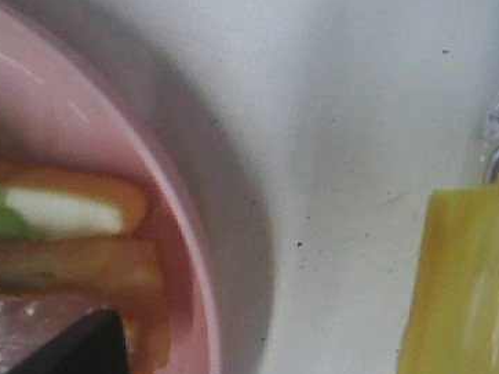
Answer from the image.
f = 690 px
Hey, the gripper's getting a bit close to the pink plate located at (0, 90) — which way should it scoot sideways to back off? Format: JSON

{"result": "right"}

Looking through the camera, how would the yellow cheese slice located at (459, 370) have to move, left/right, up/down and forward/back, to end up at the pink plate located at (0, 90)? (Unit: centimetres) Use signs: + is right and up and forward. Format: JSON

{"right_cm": -13, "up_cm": 7, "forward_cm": 3}

